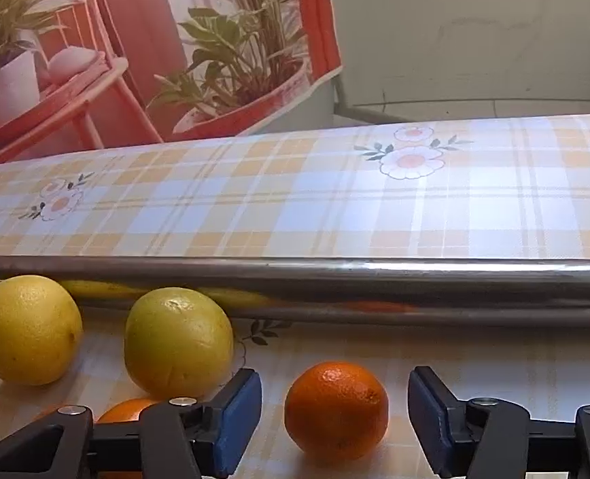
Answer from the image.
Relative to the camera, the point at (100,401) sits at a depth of 218 millimeters.
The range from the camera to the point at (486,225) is 239 millimeters.
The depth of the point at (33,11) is 636 millimeters.
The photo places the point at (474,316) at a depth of 185 millimeters.
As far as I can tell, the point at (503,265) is 181 millimeters from the camera.
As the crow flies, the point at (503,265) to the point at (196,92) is 826 millimeters.
